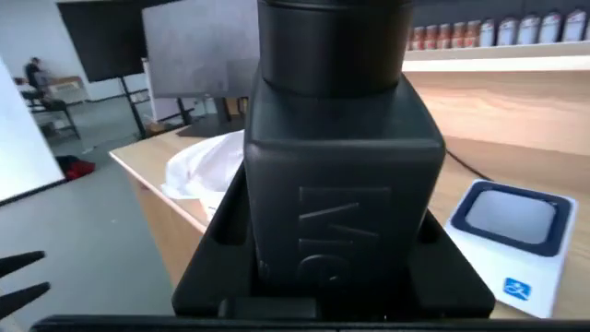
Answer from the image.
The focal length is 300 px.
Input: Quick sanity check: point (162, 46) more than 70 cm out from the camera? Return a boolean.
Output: True
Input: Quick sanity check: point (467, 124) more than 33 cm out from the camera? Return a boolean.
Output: True
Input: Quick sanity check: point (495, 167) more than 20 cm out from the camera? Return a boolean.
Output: True
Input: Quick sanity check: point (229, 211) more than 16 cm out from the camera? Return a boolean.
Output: False
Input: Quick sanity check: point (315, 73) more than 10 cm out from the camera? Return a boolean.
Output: False
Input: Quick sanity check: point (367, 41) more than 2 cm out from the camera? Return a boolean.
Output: True
